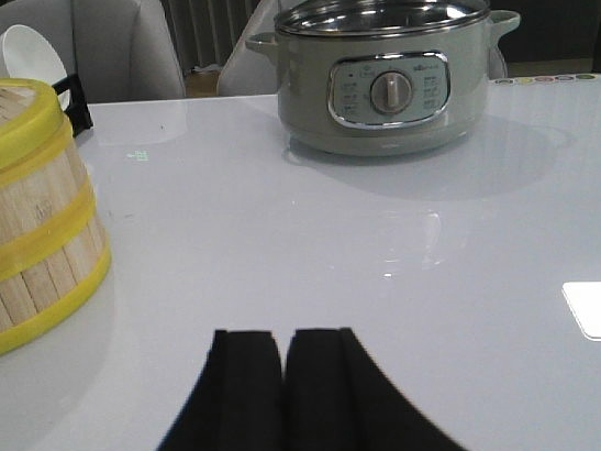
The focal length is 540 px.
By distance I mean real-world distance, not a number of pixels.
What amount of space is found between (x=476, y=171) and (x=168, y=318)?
349 mm

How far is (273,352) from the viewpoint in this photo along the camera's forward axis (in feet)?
0.36

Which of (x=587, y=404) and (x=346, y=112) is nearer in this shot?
(x=587, y=404)

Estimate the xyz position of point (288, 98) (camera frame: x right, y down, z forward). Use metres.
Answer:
(-0.014, -0.142, 0.607)

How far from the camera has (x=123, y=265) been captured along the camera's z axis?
18.09 inches

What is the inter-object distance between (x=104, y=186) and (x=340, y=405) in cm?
56.5

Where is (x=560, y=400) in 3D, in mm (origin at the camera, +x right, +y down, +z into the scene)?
(144, 97, 309)

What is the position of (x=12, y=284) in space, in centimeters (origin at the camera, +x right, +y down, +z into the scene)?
(-19.6, 4.0, 36.3)

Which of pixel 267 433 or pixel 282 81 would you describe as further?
pixel 282 81

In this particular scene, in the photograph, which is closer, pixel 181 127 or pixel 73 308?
pixel 73 308

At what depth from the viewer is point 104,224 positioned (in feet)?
1.73

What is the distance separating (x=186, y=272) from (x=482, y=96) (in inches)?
14.95

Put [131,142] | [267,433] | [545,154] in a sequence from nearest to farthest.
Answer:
[267,433] < [545,154] < [131,142]

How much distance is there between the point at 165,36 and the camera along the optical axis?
0.93m

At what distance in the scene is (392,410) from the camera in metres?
0.09

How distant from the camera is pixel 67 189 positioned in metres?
0.40

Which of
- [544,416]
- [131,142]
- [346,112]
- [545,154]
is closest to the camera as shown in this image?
[544,416]

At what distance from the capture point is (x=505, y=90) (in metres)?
0.79

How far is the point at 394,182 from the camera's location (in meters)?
0.56

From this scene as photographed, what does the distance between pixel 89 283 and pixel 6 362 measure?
0.08 meters

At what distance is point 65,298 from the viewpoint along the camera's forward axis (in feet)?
1.31

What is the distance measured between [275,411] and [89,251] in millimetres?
370

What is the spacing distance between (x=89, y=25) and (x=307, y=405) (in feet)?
3.47
